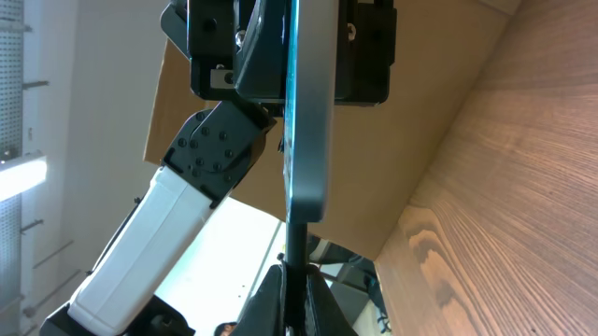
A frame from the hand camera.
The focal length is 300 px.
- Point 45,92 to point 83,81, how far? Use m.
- 0.264m
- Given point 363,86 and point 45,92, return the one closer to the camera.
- point 363,86
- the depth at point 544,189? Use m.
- 0.399m
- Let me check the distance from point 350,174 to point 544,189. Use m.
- 0.442m
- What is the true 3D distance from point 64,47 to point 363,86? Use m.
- 2.844m
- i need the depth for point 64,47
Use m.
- 2.221m
